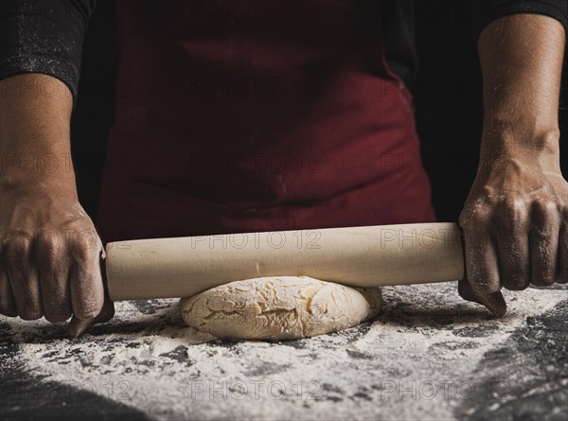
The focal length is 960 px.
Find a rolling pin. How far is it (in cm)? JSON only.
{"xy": [287, 257], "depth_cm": 72.7}
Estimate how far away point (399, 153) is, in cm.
94.9
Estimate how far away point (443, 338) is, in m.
0.687
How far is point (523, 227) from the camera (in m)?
0.697
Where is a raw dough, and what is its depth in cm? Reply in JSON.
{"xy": [278, 308], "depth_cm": 70.0}
